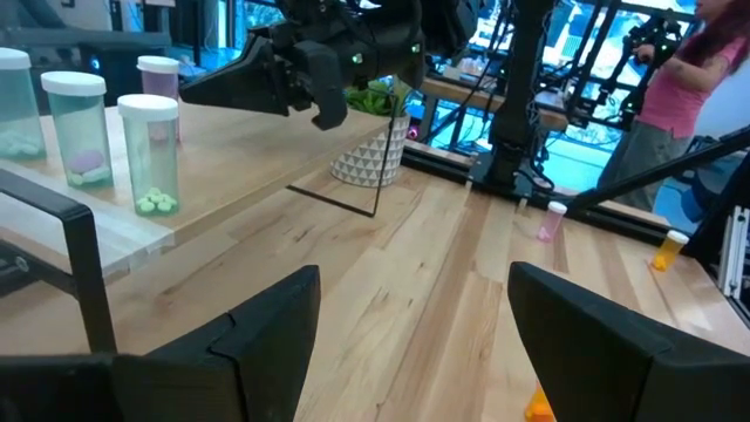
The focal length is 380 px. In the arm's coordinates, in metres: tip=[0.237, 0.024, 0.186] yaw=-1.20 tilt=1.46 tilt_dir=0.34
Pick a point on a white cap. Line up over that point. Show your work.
White cap: pixel (74, 83)
Where the gripper would land: below the picture
Error right in the picture ≈ -0.175 m
Error up in the picture ≈ 0.118 m
Picture right, in the arm's axes = (cos(yaw), sin(yaw)) = (cos(-1.20), sin(-1.20)) = (0.362, -0.932)
Picture up, in the arm's axes = (-sin(yaw), cos(yaw)) = (0.932, 0.362)
Move = error right * picture right + error up * picture up = -0.175 * (0.362, -0.932) + 0.118 * (0.932, 0.362) = (0.047, 0.206) m
New position = tip + move = (0.237, 0.024) + (0.047, 0.206) = (0.284, 0.230) m
Distance to move = sqrt(0.047^2 + 0.206^2) = 0.211 m
Lined up to begin with (within 0.02 m)? 0.211 >= 0.02, so no
